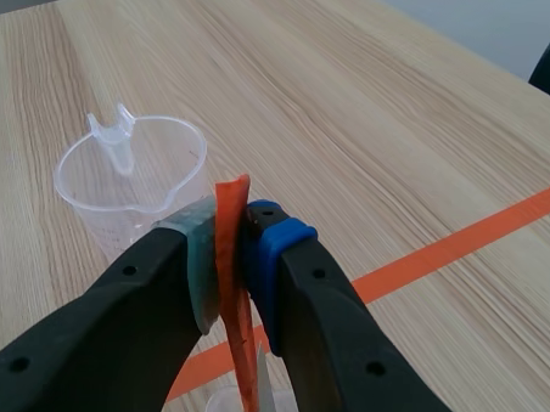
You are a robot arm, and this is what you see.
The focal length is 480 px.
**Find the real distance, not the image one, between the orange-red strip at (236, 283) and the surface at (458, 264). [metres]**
0.25 m

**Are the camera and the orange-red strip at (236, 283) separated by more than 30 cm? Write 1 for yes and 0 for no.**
0

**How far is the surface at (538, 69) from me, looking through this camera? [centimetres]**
54 cm

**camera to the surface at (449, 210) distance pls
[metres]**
0.36 m

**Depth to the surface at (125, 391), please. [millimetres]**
81 mm

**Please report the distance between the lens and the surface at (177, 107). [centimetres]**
49 cm

